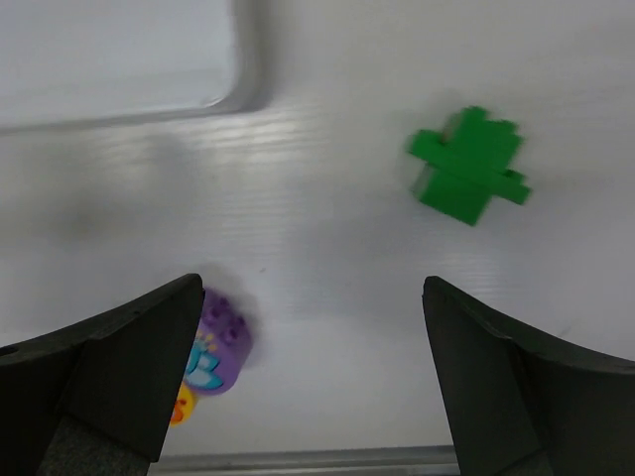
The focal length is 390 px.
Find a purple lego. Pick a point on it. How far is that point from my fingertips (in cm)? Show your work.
Where the fingertips would meet: pixel (310, 285), depth ≈ 14.9 cm
Purple lego: pixel (221, 347), depth ≈ 22.1 cm
Ahead = object depth - fingertip depth = 22.1 - 14.9 = 7.2 cm
Right of the fingertips ≈ -5.4 cm
Down from the fingertips ≈ 4.5 cm
Straight-line distance = sqrt(ahead^2 + right^2 + down^2) = sqrt(7.2^2 + (-5.4)^2 + 4.5^2) = 10.1 cm
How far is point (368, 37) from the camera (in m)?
0.204
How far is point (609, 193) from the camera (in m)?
0.214
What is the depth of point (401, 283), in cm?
23.6
